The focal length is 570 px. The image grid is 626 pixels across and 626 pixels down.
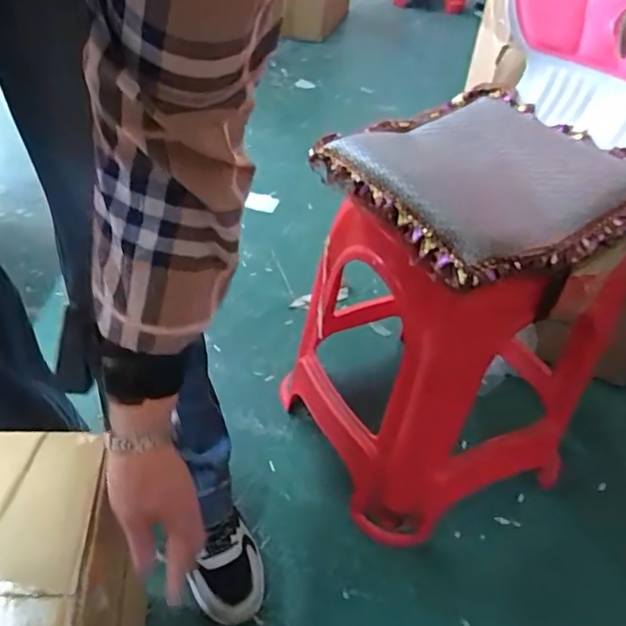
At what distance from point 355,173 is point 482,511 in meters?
0.57

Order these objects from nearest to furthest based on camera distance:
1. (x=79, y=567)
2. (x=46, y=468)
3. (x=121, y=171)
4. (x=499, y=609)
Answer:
(x=121, y=171) < (x=79, y=567) < (x=46, y=468) < (x=499, y=609)

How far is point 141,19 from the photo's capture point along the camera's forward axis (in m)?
0.26

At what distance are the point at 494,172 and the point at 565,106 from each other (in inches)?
7.41

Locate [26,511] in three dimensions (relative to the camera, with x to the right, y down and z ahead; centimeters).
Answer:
(-23.2, 16.1, 43.3)

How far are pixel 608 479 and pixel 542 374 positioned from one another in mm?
220

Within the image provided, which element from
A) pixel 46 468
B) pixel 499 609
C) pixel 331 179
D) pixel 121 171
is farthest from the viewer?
pixel 499 609

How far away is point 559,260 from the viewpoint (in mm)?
610

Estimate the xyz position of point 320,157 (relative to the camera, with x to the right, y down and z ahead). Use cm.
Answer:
(0.7, -18.9, 71.7)

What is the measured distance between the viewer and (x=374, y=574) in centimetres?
81.0

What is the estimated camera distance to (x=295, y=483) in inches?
36.04

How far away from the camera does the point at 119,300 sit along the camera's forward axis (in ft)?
1.23

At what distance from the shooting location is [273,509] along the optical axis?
0.88 metres

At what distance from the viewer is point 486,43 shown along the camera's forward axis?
98.1 centimetres

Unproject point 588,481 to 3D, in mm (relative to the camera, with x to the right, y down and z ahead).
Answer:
(453, 283, 999)

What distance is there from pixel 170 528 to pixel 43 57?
0.42 m

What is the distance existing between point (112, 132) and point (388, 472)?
0.61 metres

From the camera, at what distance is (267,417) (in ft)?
3.32

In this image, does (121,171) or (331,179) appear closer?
(121,171)

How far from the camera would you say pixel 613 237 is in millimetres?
648

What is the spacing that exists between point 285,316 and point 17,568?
2.822 ft

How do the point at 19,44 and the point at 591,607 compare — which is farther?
the point at 591,607

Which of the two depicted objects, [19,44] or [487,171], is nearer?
[19,44]
